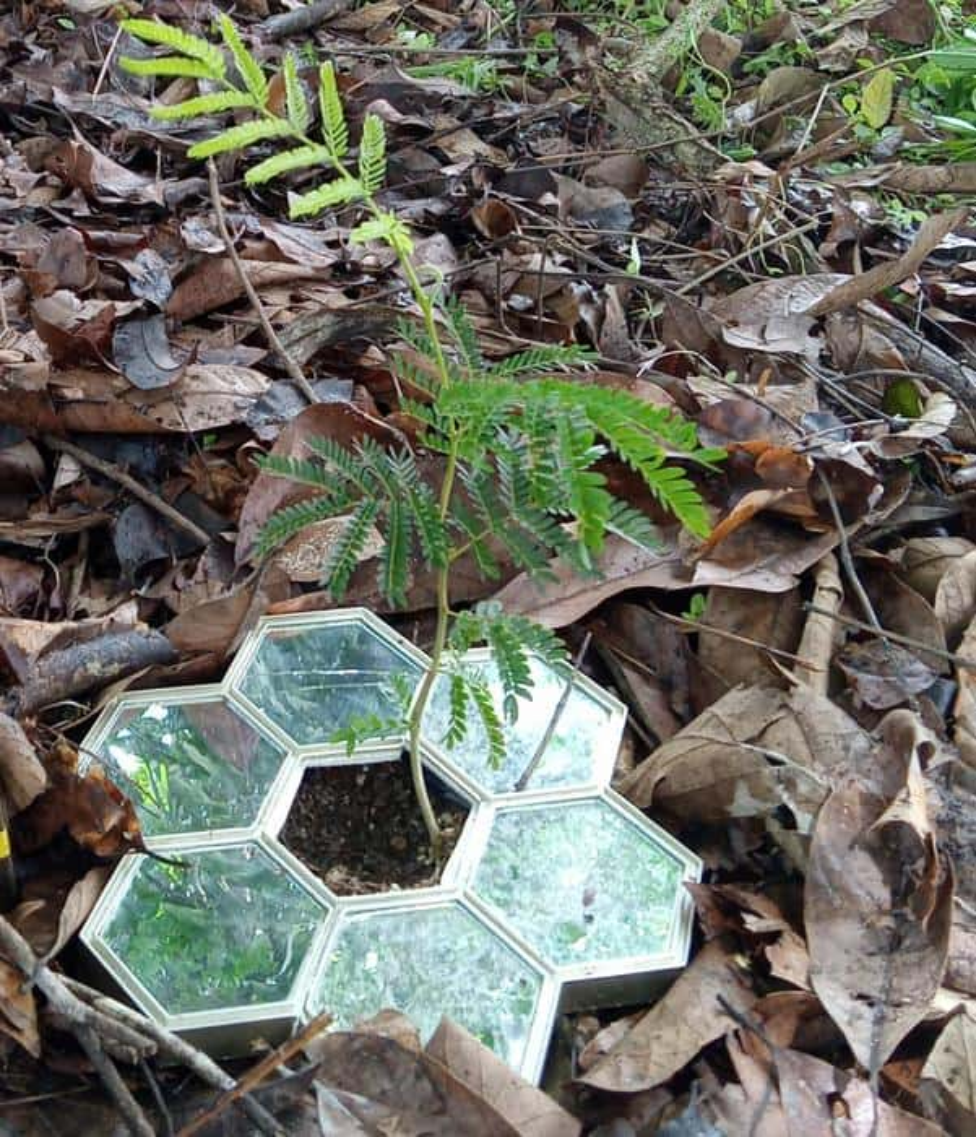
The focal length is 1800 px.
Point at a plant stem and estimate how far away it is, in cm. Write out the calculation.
Pixel: (434, 661)
Opposite edges: (434, 851), (439, 345)
Size in pixels = √((439 − 434)² + (851 − 345)²) = 506 px
Real size ≈ 20.3 cm
Distance = focal length × real size ÷ size in pixels = 1800 × 20.3 ÷ 506 = 72.2 cm
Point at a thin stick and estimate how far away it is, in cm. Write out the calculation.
Pixel: (252, 291)
Opposite edges: (207, 164), (310, 402)
Size in pixels = √((310 − 207)² + (402 − 164)²) = 259 px
Real size ≈ 13.3 cm
Distance = focal length × real size ÷ size in pixels = 1800 × 13.3 ÷ 259 = 92.4 cm
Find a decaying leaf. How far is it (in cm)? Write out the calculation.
Pixel: (876, 915)
Opposite edges: (876, 1067), (908, 759)
Size in pixels = √((908 − 876)² + (1067 − 759)²) = 310 px
Real size ≈ 12.5 cm
Distance = focal length × real size ÷ size in pixels = 1800 × 12.5 ÷ 310 = 72.6 cm
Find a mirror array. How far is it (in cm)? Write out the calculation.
Pixel: (388, 946)
Opposite edges: (91, 760), (686, 892)
Size in pixels = √((686 − 91)² + (892 − 760)²) = 609 px
Real size ≈ 25.3 cm
Distance = focal length × real size ÷ size in pixels = 1800 × 25.3 ÷ 609 = 74.8 cm
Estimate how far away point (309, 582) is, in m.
0.865
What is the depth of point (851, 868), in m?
0.737
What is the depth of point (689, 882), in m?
0.744
